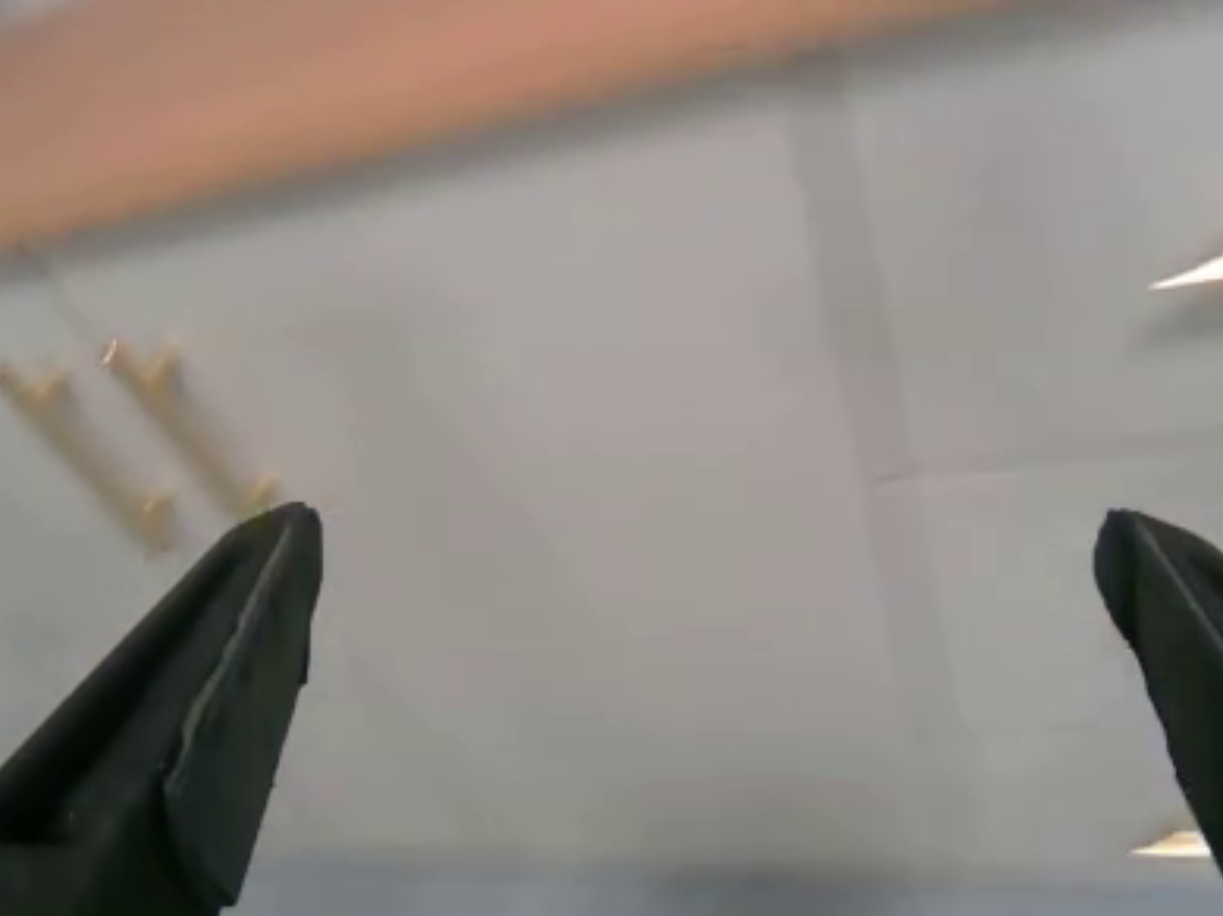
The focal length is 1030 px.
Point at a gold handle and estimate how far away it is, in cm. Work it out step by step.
Pixel: (42, 403)
Edges: (32, 382), (173, 538)
Span in pixels = √((173 − 32)² + (538 − 382)²) = 210 px
Real span ≈ 12.4 cm
Distance from the camera = focal length × real span / span in pixels = 1030 × 12.4 / 210 = 60.8 cm
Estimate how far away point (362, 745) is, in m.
0.83
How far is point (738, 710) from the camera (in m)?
0.72
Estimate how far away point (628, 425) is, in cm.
54.2
